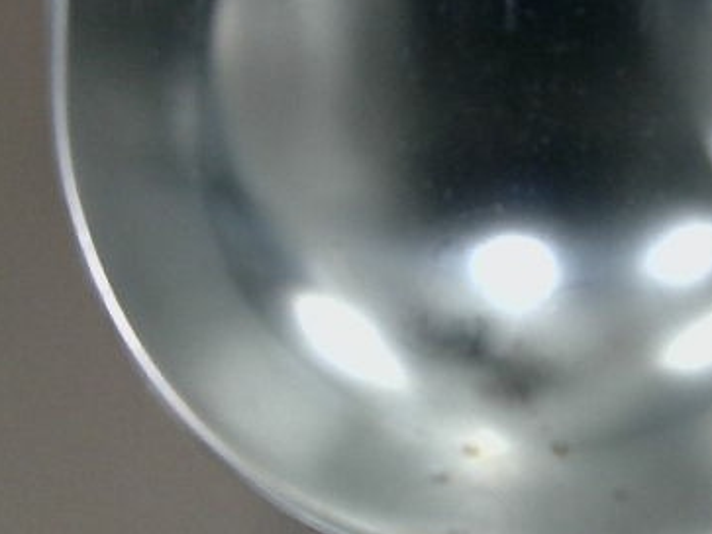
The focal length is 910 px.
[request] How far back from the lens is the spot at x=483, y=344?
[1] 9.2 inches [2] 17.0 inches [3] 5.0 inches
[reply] [3] 5.0 inches
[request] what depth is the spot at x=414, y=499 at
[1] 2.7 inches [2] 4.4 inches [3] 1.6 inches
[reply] [2] 4.4 inches
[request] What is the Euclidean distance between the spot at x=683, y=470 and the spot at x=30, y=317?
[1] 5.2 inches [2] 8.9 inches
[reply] [1] 5.2 inches
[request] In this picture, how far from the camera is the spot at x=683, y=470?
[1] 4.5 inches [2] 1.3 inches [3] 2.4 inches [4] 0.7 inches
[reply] [1] 4.5 inches
